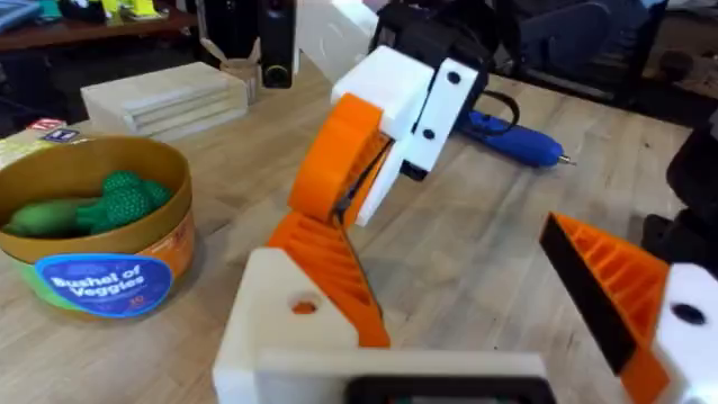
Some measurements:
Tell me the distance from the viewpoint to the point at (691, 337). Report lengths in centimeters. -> 10.2 cm
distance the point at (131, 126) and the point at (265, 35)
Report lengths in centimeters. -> 27.9 cm
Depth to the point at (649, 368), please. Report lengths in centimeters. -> 10.3 cm
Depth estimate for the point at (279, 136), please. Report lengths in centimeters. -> 59.8 cm
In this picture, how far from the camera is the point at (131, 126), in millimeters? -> 509 mm
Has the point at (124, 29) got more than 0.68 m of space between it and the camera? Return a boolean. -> true
